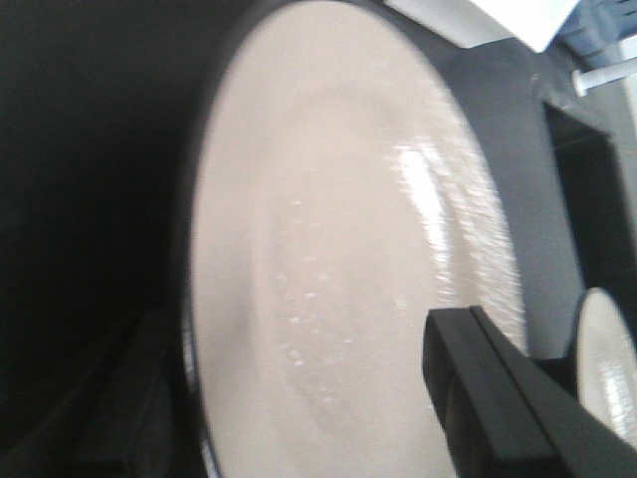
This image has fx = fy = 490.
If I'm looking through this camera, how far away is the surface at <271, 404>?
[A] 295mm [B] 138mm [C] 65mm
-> [B] 138mm
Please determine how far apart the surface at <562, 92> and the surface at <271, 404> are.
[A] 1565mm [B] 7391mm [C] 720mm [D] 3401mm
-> [C] 720mm
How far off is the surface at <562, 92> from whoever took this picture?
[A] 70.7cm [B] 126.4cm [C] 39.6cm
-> [A] 70.7cm
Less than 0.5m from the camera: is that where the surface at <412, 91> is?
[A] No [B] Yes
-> [B] Yes
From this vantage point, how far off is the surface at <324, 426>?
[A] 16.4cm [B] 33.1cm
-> [A] 16.4cm
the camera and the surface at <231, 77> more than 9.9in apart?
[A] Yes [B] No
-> [B] No
